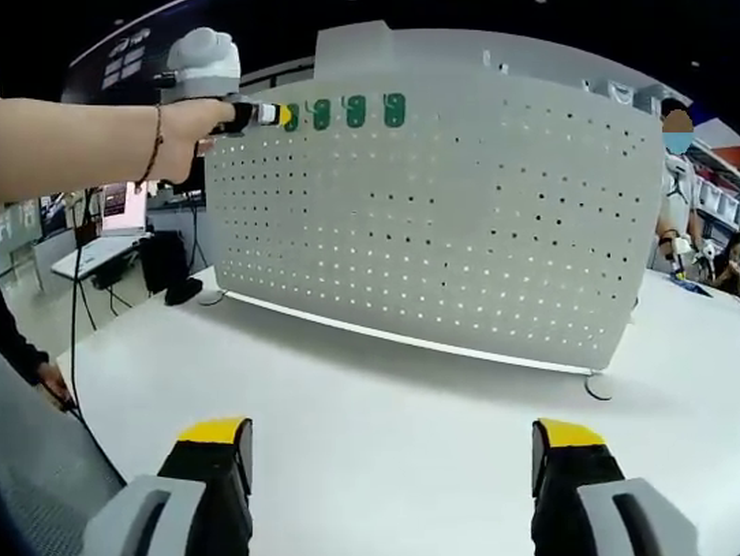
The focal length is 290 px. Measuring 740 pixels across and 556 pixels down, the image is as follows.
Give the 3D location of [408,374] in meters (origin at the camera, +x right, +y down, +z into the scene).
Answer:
(0.048, 0.122, 0.348)

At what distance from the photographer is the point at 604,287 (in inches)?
10.84

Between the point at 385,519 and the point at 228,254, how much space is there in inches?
19.47

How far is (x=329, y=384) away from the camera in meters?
0.330

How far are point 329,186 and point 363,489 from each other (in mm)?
355

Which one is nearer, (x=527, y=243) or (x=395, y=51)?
(x=527, y=243)

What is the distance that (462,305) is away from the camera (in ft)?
1.187

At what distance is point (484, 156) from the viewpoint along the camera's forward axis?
0.288m

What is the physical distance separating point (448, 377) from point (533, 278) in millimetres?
164

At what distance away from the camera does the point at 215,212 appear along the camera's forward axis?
0.482m

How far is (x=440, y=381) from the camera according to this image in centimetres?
33.5

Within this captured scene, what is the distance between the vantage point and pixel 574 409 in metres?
0.264

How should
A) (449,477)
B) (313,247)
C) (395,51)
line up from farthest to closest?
(395,51) → (313,247) → (449,477)

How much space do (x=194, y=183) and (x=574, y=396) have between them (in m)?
3.153

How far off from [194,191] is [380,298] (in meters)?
2.884

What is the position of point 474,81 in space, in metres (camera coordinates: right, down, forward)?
(0.115, -0.226, 0.258)

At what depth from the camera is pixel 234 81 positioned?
0.706 feet

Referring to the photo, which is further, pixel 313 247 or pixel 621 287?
pixel 313 247

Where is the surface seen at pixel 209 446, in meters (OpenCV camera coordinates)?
(-0.056, 0.057, 0.076)

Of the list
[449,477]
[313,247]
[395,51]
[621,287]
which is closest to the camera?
[449,477]

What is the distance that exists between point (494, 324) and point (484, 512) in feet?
0.788

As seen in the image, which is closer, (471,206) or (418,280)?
(471,206)

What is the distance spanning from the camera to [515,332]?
345 millimetres
